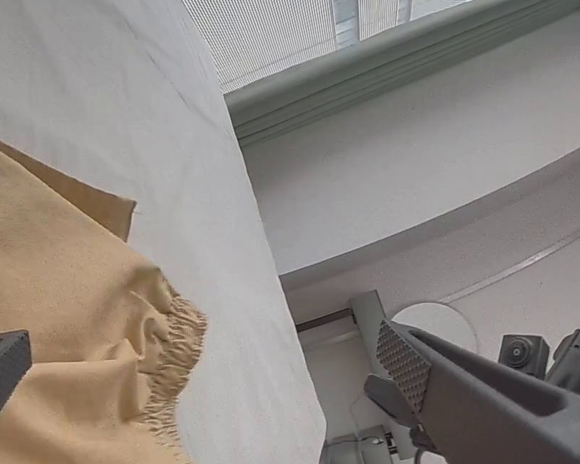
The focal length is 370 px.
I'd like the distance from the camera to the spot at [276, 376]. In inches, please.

Depth: 25.7 in.

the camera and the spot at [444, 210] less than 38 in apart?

no

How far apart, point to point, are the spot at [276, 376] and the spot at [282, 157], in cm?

That's roughly 161.8 cm.

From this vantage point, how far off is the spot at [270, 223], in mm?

Its depth is about 2082 mm.

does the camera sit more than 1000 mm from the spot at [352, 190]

yes

